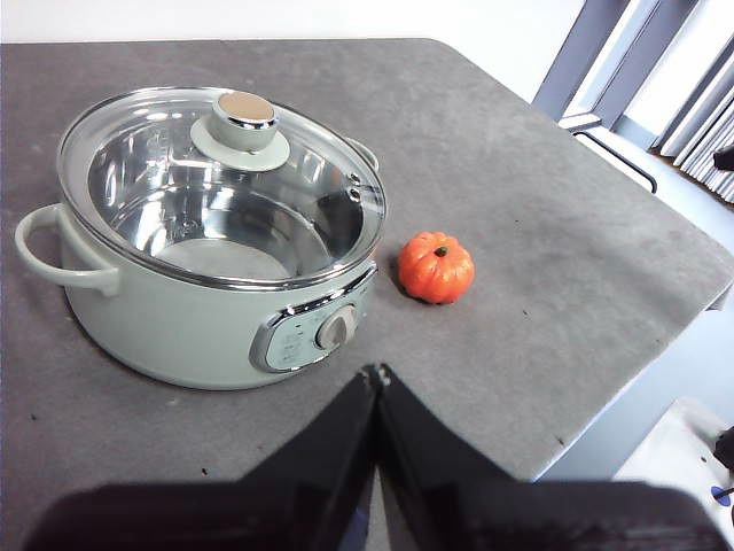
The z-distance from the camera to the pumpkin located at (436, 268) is 54.8cm.
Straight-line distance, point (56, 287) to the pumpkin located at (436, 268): 35.4cm.
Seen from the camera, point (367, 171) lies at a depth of 47.8cm.
